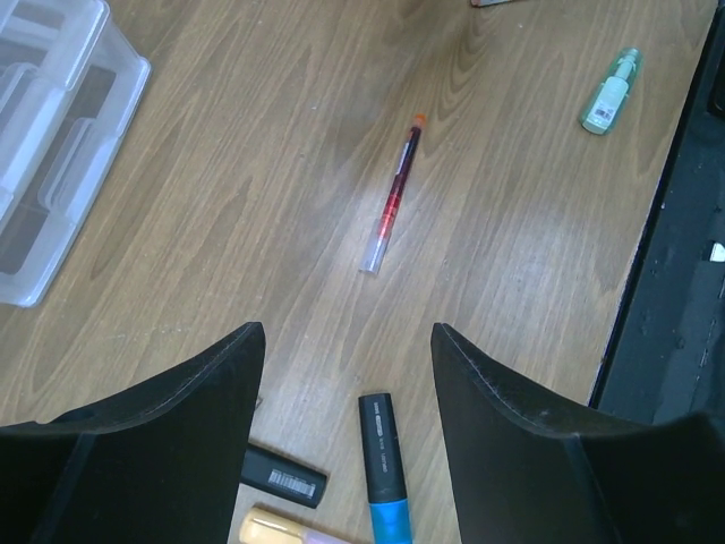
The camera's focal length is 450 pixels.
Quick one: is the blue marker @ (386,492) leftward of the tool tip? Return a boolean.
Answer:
false
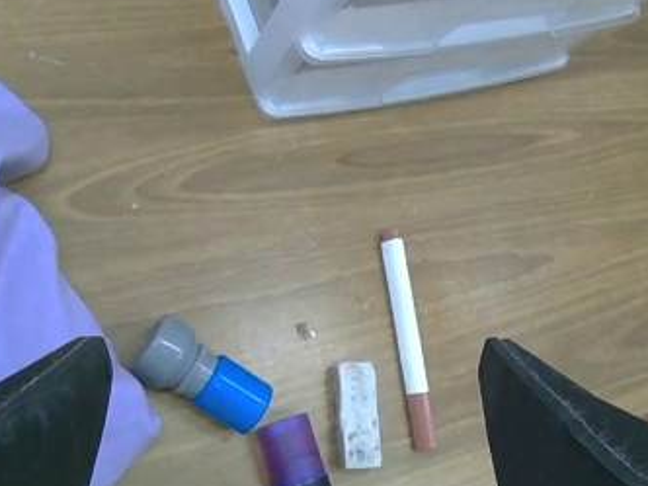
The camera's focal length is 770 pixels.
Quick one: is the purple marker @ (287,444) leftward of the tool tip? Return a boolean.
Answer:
true
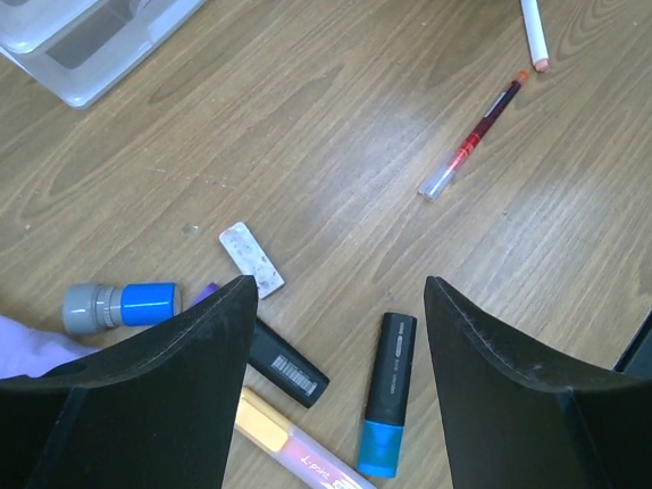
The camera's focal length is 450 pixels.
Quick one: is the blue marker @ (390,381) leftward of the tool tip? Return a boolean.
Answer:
false
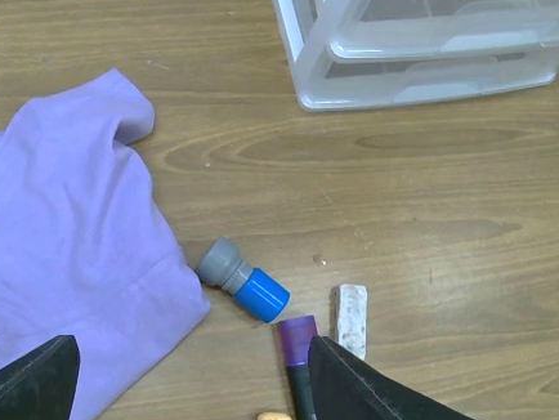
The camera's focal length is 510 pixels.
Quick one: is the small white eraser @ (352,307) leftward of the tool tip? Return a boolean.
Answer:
false
